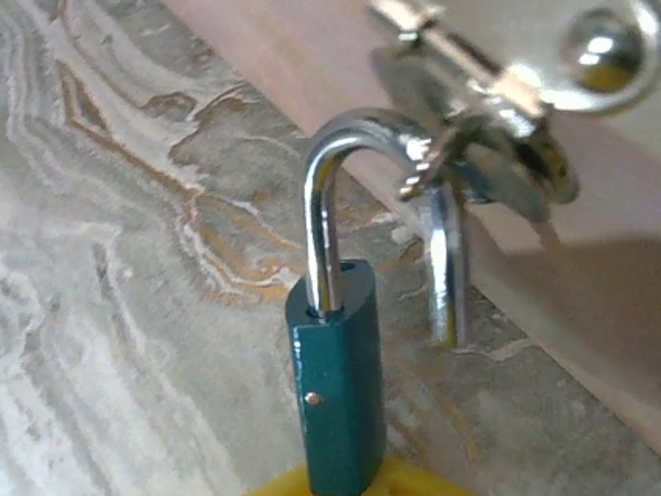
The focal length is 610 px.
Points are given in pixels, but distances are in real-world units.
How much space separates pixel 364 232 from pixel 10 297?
68 millimetres

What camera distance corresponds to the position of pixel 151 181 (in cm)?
12.0

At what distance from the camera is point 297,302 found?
78 mm

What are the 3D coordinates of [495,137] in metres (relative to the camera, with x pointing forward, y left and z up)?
(0.057, -0.015, 0.010)

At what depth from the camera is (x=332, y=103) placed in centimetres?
9.7

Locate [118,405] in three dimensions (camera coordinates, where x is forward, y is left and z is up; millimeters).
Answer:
(108, 38, -28)

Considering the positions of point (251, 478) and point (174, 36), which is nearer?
point (251, 478)

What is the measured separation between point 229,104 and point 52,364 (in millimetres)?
60

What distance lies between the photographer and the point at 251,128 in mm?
121

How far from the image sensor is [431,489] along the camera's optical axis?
0.261ft

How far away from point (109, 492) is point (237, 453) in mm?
23

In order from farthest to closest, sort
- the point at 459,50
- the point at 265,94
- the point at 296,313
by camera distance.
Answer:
1. the point at 265,94
2. the point at 296,313
3. the point at 459,50

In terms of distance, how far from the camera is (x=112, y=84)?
0.13 m

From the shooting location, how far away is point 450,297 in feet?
0.20

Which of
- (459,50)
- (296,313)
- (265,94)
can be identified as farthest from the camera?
(265,94)

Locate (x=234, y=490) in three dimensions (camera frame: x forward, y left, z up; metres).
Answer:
(0.102, 0.016, -0.041)

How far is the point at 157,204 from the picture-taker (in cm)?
11.8

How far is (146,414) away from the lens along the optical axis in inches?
4.21

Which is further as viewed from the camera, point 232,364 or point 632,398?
point 232,364

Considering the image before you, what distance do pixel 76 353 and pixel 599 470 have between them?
0.306 feet

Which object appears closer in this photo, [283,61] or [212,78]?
[283,61]

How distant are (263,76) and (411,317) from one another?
52 millimetres

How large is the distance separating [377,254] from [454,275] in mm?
52
